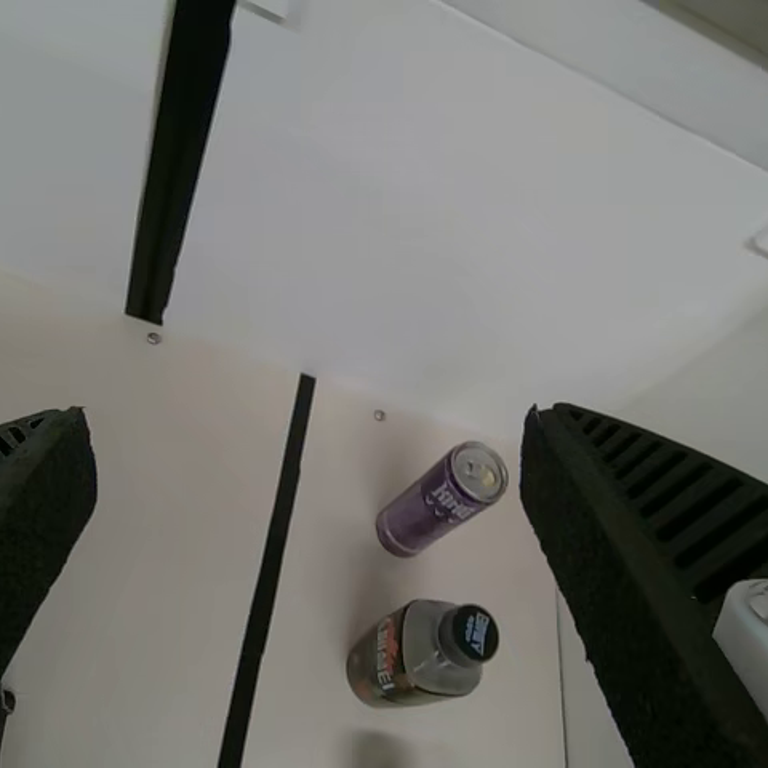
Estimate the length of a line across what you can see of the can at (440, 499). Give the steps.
Real span: about 5.2 cm
Edge pixels: (424, 474), (457, 525)
Span in pixels = sqrt((457 - 424)^2 + (525 - 474)^2) = 61 px
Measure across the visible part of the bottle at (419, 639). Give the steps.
Real span: about 7.2 cm
Edge pixels: (415, 601), (428, 702)
Span in pixels = sqrt((428 - 415)^2 + (702 - 601)^2) = 102 px
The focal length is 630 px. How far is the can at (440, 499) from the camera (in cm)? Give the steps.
Distance from the camera = focal length * real span / span in pixels = 630 * 5.2 / 61 = 53.7 cm
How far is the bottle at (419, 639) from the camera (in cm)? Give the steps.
Distance from the camera = focal length * real span / span in pixels = 630 * 7.2 / 102 = 44.5 cm
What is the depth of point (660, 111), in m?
0.42
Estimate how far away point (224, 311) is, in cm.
63.0
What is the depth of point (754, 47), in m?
0.40
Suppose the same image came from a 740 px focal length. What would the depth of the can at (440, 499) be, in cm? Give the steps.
Distance from the camera = focal length * real span / span in pixels = 740 * 5.2 / 61 = 63.1 cm
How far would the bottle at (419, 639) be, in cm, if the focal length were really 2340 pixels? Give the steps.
Distance from the camera = focal length * real span / span in pixels = 2340 * 7.2 / 102 = 165.2 cm
